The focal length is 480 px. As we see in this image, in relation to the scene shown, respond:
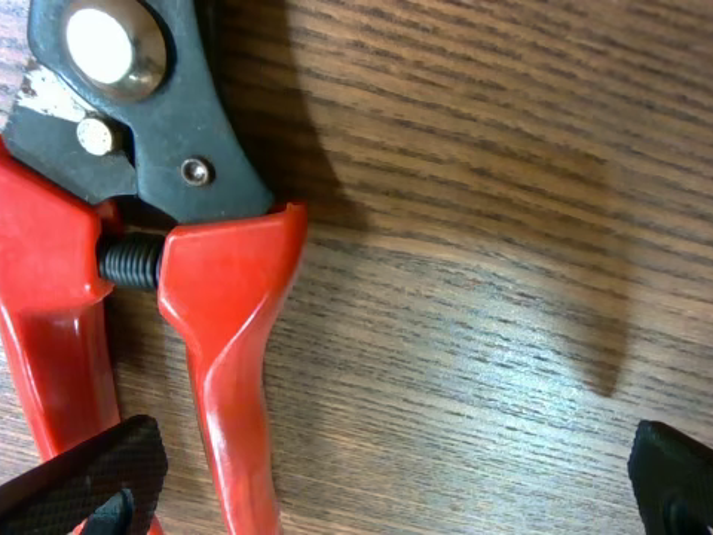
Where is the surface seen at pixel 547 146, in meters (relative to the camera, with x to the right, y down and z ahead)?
(0.032, -0.020, 0.079)

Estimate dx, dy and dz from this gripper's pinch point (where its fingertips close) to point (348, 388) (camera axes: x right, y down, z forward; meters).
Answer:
(-0.010, -0.008, 0.012)

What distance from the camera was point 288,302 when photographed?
0.322 feet

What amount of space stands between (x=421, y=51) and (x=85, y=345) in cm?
7.9

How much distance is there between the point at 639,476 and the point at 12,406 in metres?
0.138

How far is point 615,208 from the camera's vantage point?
0.082 meters

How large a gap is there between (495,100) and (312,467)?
0.307 ft

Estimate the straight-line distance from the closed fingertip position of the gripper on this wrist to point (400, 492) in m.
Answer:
0.035

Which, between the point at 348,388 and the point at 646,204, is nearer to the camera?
the point at 646,204

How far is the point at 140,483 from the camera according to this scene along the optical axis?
3.58 inches

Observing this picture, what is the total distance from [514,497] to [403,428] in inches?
1.43

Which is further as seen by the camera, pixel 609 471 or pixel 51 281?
pixel 609 471

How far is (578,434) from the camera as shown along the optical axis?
0.107 meters

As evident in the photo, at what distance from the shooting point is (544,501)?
118 mm

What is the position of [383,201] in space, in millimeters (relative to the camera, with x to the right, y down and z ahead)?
(5, -12, 86)

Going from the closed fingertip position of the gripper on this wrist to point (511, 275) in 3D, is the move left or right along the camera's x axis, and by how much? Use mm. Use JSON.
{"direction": "right", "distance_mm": 22}

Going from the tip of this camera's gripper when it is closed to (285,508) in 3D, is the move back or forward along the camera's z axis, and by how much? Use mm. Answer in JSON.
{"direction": "forward", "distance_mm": 33}

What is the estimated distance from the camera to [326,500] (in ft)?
0.408

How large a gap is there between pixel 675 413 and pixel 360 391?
0.232 feet

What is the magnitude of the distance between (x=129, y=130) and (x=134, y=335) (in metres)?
0.048

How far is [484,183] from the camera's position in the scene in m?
0.083

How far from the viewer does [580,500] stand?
0.116m

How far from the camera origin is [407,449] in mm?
113

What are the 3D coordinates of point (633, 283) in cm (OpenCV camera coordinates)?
(5.3, 0.3, 8.8)

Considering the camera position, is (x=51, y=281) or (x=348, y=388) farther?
(x=348, y=388)
